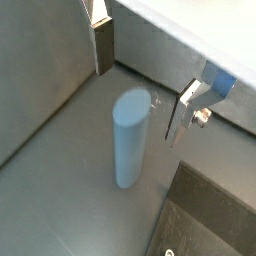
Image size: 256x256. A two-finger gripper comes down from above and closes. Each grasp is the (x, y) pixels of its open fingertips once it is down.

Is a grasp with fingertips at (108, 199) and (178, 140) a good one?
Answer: No

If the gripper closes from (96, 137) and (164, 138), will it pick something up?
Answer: Yes

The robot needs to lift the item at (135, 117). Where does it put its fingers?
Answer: [[105, 130], [156, 135]]

